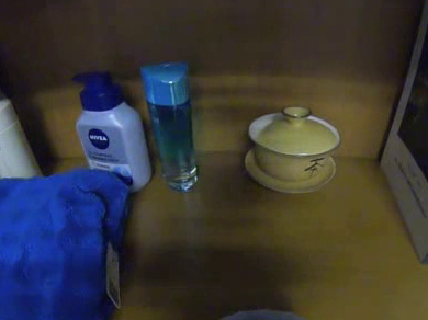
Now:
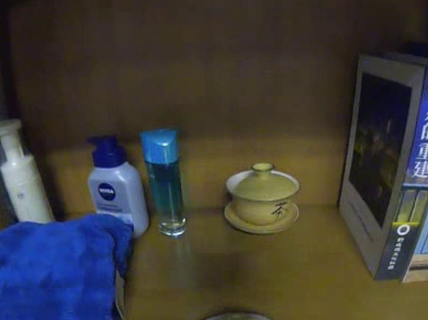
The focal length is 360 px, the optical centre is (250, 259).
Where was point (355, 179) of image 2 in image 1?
[407, 135]
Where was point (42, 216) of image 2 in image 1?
[23, 168]
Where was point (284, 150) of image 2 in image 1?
[321, 92]
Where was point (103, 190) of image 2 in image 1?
[95, 137]
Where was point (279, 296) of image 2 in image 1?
[308, 279]
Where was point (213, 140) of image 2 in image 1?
[233, 76]
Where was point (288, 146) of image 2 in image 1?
[325, 87]
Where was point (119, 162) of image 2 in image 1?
[113, 104]
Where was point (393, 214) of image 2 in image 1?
out of view
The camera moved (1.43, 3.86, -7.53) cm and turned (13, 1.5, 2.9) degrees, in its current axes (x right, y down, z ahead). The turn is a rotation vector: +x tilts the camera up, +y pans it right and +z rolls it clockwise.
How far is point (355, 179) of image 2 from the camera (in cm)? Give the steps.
Match in image 1: (407, 135)
Lens distortion: too large to triangulate
Depth by eye ≈ 41.6 cm
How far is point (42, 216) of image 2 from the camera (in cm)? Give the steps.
Match in image 1: (23, 168)
Lens distortion: too large to triangulate
Depth by eye ≈ 38.9 cm
